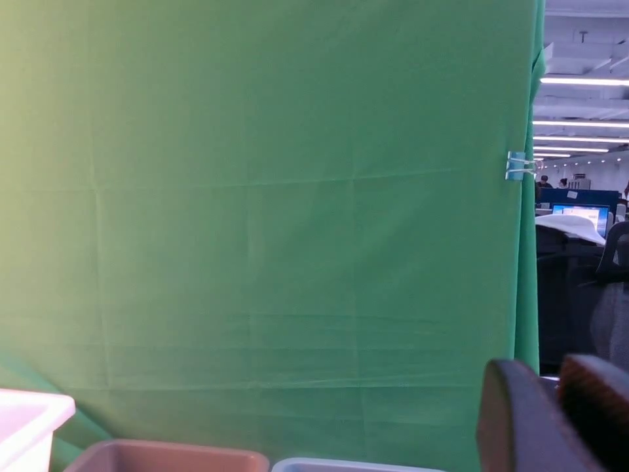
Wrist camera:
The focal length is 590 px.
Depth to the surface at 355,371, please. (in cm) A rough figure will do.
Roughly 73cm
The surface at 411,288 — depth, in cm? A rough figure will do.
Roughly 70cm
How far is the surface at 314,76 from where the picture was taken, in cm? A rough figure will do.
Roughly 68cm
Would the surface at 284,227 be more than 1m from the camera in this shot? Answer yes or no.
No
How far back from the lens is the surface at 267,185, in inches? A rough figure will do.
Roughly 28in
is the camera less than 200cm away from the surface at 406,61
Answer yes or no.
Yes
